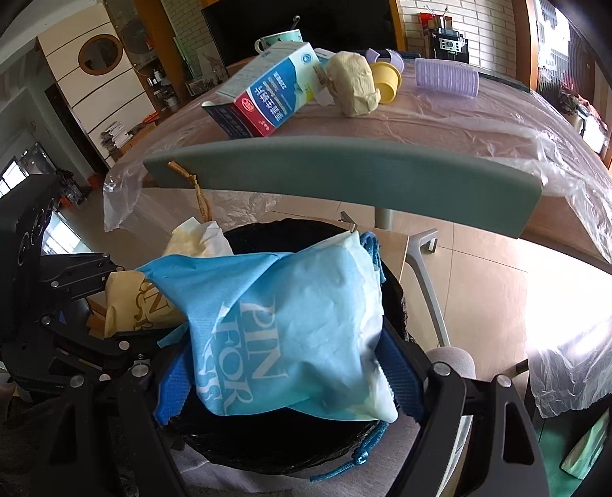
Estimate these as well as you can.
| yellow paper ball (x, y) | (353,88) |
| the crumpled blue paper bag near (287,325) depth value | 8.5 cm |
| the plastic-covered table near (442,120) observed depth | 15.3 cm |
| estimated 3D distance, point (86,268) to point (341,335) | 20.2 cm |
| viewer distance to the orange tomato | Orange tomato not visible |
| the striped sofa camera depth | Not found |
| the blue carton distance from lens | 15.1 cm |
